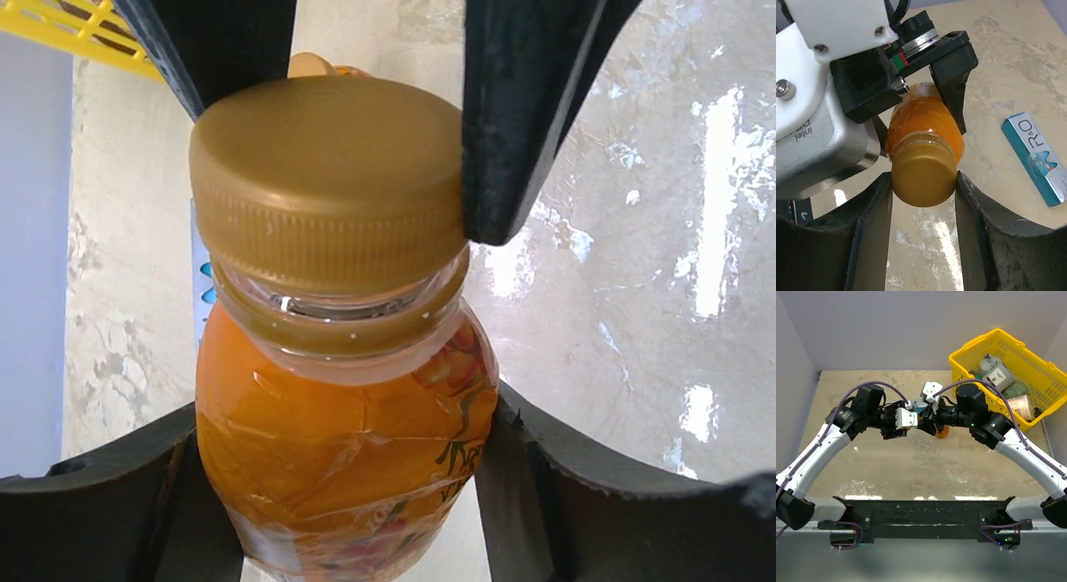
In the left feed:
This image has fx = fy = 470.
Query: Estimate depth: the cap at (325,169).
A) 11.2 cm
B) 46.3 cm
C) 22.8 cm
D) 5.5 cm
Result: D) 5.5 cm
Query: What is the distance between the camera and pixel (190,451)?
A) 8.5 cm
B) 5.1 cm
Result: A) 8.5 cm
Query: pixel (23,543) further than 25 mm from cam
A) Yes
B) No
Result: A) Yes
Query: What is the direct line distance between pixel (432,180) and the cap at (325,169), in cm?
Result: 1.3 cm
